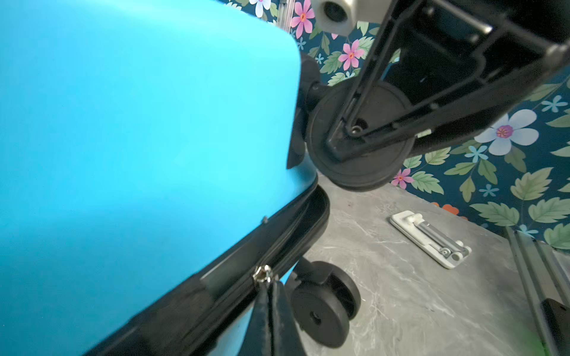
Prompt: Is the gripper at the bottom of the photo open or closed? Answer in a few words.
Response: Closed, or nearly so.

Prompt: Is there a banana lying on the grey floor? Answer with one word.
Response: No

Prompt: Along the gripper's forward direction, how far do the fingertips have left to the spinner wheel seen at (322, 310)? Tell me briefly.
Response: Estimated 4.2cm.

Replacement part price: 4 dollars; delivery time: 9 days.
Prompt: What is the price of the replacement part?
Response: The replacement part costs 4 dollars.

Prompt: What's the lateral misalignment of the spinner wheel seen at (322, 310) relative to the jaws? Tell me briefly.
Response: It comes to 4.1cm right.

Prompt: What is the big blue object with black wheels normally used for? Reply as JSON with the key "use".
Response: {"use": "carrying clothes and belongings when travelling"}

